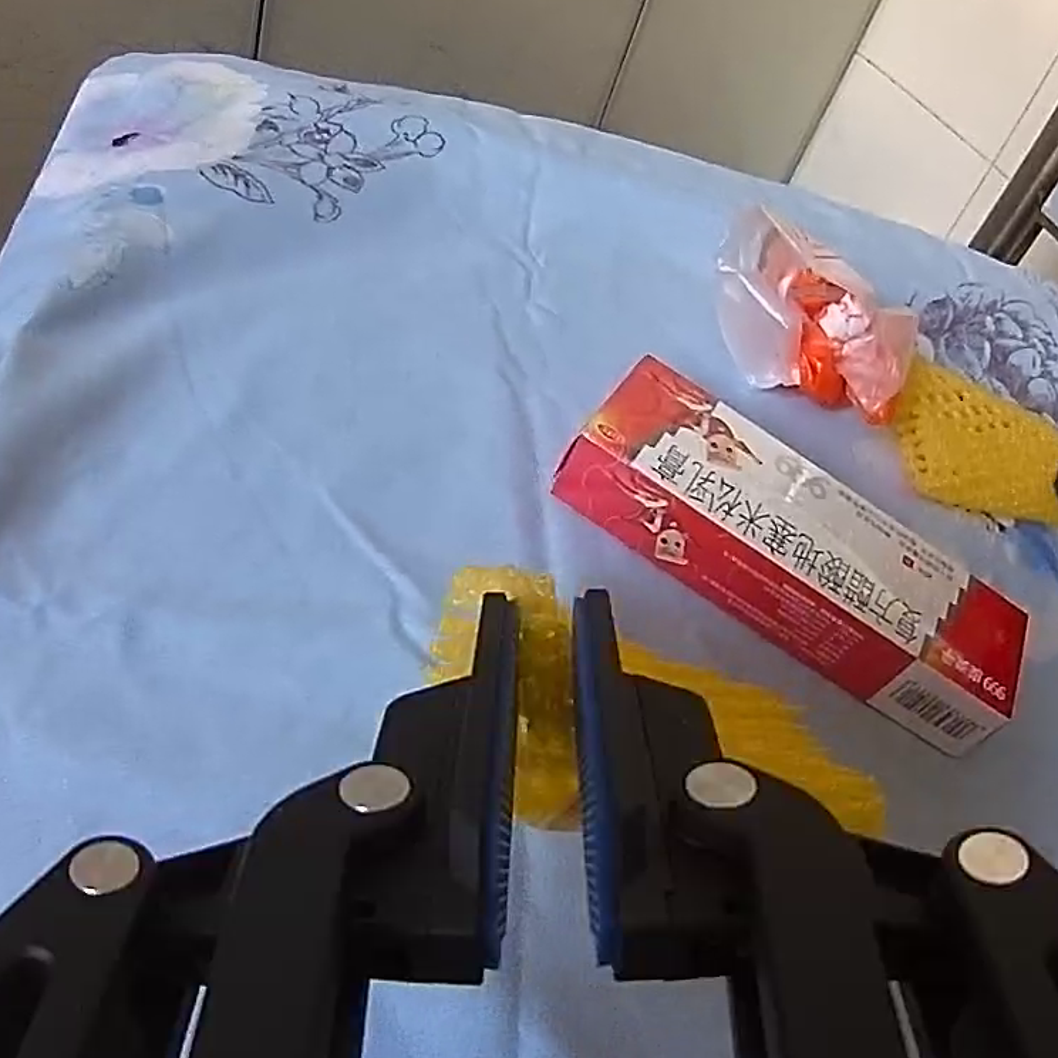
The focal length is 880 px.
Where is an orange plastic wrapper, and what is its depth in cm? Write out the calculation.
Pixel: (804, 317)
Edge pixels: (720, 272), (901, 385)
Apparent span = sqrt((901 - 720)^2 + (385 - 272)^2) = 213 px
True span: about 6.7 cm
Depth = focal length * true span / apparent span = 880 * 6.7 / 213 = 27.7 cm
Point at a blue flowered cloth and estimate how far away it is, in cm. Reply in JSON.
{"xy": [297, 337], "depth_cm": 24.1}
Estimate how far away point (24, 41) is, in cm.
55.3
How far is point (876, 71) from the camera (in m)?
1.050
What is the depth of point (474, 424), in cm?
24.0
